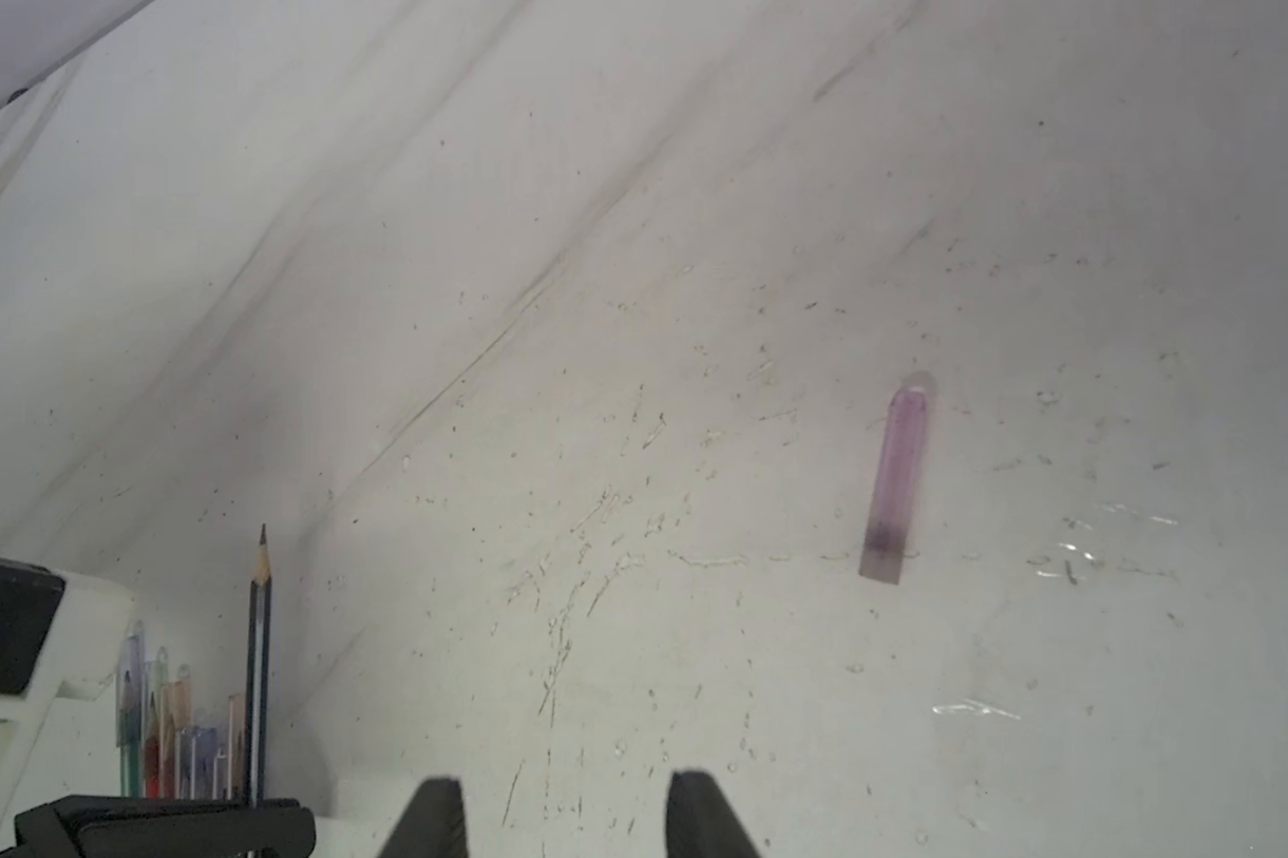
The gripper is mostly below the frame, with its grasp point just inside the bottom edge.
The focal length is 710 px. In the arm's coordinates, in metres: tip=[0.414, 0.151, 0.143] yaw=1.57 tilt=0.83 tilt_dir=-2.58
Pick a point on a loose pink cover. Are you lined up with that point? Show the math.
Loose pink cover: pixel (895, 483)
Going straight down, the gripper lands at: (784, 687)
Gap right in the image ≈ 0.033 m
Gap up in the image ≈ 0.051 m
Image right, in the arm's axes = (cos(yaw), sin(yaw)) = (cos(1.57), sin(1.57)) = (0.001, 1.000)
Image up, in the arm's axes = (-sin(yaw), cos(yaw)) = (-1.000, 0.001)
Move = gap right × image right + gap up × image up = 0.033 × (0.001, 1.000) + 0.051 × (-1.000, 0.001) = (-0.051, 0.033) m
New position = tip + move = (0.414, 0.151) + (-0.051, 0.033) = (0.363, 0.184) m
Length of the move = √((-0.051)² + 0.033²) = 0.061 m
Lined up (within 0.02 m)? 0.061 ≥ 0.02, so no
